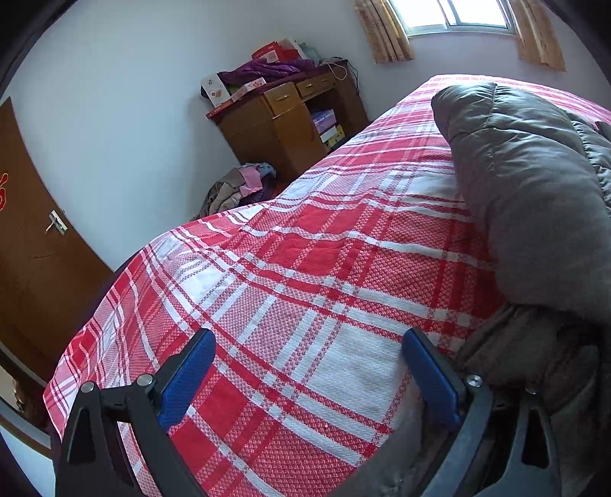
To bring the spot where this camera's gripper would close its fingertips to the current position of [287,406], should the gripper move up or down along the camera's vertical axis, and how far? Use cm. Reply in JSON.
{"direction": "down", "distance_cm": 4.0}

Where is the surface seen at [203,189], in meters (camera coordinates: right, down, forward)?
(-0.732, -0.521, 1.486)

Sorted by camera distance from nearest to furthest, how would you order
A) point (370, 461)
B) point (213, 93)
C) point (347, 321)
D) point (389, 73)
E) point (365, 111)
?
point (370, 461), point (347, 321), point (213, 93), point (389, 73), point (365, 111)

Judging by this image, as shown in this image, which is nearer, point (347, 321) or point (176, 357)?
point (176, 357)

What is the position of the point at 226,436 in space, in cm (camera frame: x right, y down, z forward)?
(-4.7, 10.0, 10.4)

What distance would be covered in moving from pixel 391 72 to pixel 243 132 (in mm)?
1322

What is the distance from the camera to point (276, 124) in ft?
3.879

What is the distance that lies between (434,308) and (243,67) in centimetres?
169.5

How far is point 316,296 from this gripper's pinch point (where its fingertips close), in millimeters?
26

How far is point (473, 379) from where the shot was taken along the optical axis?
0.060 m

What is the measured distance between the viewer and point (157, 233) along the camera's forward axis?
1.313 m

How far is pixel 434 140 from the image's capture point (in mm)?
237

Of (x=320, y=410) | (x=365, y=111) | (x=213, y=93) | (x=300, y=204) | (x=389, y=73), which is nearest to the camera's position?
(x=320, y=410)

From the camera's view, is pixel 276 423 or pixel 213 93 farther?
pixel 213 93

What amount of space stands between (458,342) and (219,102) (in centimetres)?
173.7

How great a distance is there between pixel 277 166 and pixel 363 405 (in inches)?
60.88

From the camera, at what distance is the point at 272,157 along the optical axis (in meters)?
1.403

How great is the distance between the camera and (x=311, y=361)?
122 mm

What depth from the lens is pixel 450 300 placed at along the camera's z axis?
0.363 ft

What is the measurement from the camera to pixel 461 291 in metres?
0.111

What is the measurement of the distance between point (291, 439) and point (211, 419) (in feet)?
0.184

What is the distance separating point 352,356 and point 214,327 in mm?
105

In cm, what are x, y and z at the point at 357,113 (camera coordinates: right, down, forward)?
(43.7, -130.6, 171.2)

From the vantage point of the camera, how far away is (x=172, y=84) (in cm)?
105.2

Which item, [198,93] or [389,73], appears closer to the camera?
[198,93]

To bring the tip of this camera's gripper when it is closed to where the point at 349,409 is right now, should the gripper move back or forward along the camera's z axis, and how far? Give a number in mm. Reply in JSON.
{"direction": "back", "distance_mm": 34}

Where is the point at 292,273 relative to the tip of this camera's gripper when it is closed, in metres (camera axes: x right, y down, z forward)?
(-0.011, -0.027, 0.044)
